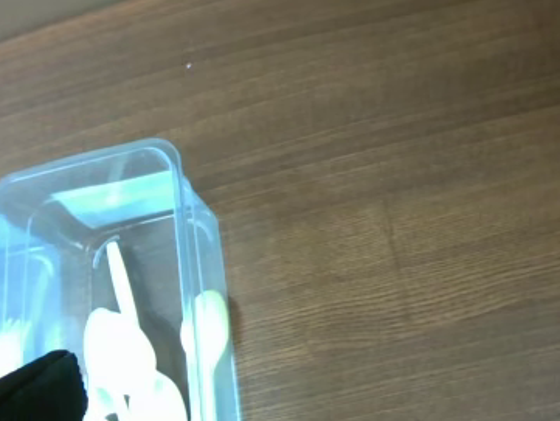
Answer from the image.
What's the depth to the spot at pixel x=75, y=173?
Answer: 0.348 m
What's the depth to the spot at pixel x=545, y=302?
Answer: 0.330 m
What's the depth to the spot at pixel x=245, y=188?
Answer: 0.412 m
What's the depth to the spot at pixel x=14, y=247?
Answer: 0.356 m
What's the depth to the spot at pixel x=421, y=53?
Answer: 0.418 m
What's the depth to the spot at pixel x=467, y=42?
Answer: 0.412 m
